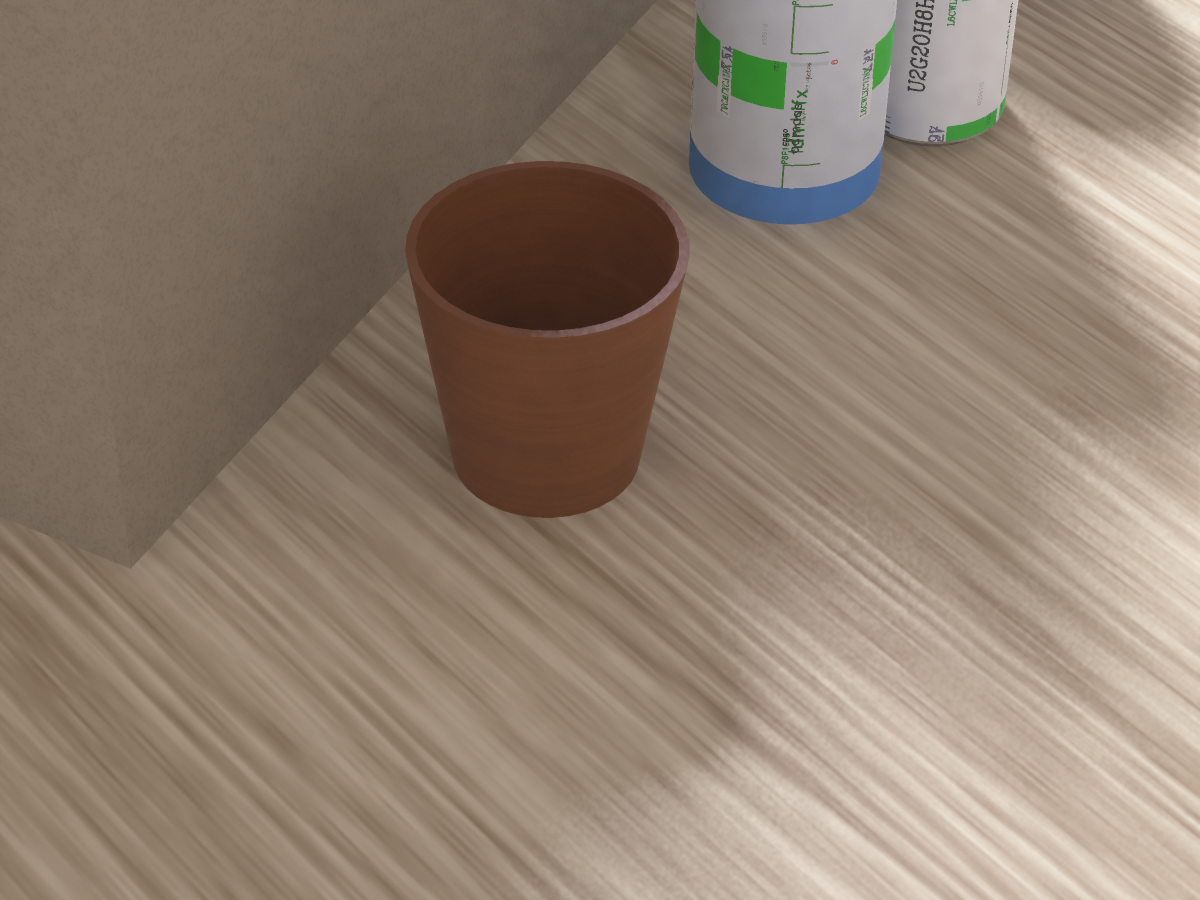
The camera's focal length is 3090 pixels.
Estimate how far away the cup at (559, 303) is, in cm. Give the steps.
Real span ~ 10.3 cm
Opposite edges: (527, 162), (605, 503)
Apparent span = sqrt((605 - 527)**2 + (503 - 162)**2) = 350 px
Depth = focal length * real span / apparent span = 3090 * 10.3 / 350 = 90.9 cm
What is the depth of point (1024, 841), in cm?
82.3
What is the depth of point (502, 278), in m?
0.926
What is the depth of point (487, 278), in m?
0.923
